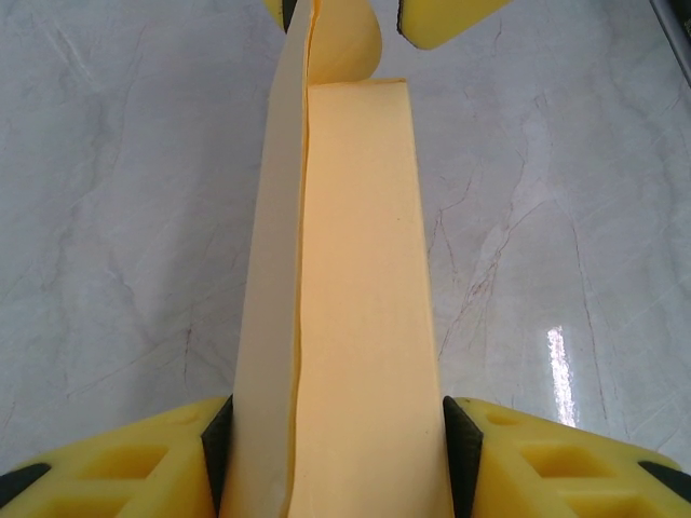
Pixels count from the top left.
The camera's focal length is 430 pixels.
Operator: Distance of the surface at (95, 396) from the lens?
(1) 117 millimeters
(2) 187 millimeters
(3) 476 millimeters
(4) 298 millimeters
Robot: (2)
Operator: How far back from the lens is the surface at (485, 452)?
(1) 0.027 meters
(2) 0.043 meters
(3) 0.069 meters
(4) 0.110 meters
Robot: (3)
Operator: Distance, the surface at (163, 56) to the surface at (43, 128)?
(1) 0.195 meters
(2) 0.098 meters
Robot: (2)
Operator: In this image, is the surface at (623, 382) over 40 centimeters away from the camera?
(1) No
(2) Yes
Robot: (1)
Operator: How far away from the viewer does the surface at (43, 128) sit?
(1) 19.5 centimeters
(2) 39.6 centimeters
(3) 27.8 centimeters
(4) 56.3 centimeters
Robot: (3)
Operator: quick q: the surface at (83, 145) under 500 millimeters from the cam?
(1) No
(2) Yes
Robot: (2)
